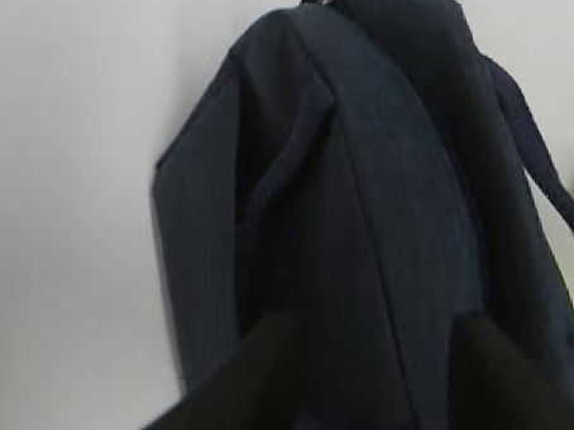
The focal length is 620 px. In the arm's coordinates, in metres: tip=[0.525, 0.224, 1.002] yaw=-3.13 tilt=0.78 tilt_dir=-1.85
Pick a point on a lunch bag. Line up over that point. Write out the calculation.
Lunch bag: at (338, 171)
Going straight down, the gripper lands at: (245, 393)
Gap right in the image ≈ 0.011 m
Gap up in the image ≈ 0.070 m
Image right, in the arm's axes = (cos(yaw), sin(yaw)) = (cos(-3.13), sin(-3.13)) = (-1.000, -0.012)
Image up, in the arm's axes = (-sin(yaw), cos(yaw)) = (0.012, -1.000)
Move = gap right * image right + gap up * image up = 0.011 * (-1.000, -0.012) + 0.070 * (0.012, -1.000) = (-0.010, -0.070) m
New position = tip + move = (0.525, 0.224) + (-0.010, -0.070) = (0.515, 0.154) m
Length of the move = sqrt((-0.010)^2 + (-0.070)^2) = 0.071 m
Lined up before moving (within 0.02 m)? 0.071 >= 0.02, so no
